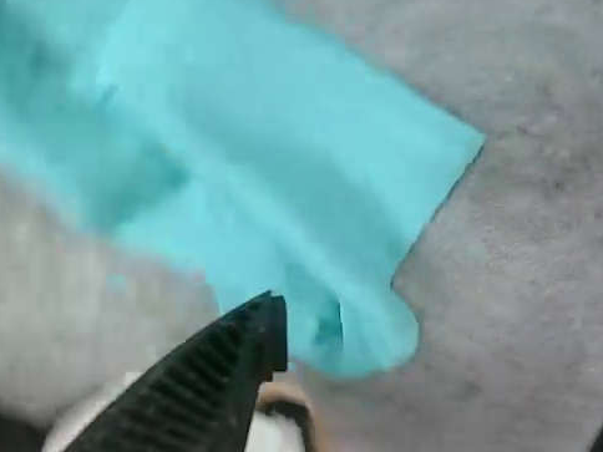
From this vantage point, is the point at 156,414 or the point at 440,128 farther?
the point at 440,128

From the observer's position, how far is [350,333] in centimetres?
19.3

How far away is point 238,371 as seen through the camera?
4.16 inches

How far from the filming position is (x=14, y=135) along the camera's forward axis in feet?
0.589

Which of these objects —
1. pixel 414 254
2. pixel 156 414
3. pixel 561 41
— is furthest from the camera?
pixel 414 254

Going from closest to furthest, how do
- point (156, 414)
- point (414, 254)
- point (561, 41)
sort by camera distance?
point (156, 414)
point (561, 41)
point (414, 254)

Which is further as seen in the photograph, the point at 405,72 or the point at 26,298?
the point at 26,298

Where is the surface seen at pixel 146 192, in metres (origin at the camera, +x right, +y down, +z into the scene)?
(-0.051, -0.011, 0.189)

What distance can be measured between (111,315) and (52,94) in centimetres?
8.0

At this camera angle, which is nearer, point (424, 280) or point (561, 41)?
point (561, 41)

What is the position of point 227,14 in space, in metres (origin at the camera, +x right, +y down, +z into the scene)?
(-0.021, -0.061, 0.166)

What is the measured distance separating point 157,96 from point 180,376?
102 mm

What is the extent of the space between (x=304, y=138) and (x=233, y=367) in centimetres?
9.1

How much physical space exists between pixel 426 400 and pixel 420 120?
0.110 meters

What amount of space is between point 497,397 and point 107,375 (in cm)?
15.0

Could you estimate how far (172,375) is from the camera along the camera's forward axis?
0.338ft

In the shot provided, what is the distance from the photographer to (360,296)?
187 mm

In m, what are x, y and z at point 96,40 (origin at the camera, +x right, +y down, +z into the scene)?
(-0.061, -0.055, 0.171)

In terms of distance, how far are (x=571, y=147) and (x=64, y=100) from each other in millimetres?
159

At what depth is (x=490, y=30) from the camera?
16.4cm

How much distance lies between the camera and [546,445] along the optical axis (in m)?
0.224

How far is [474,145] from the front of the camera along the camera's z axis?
0.176m

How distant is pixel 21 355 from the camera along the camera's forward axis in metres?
0.218
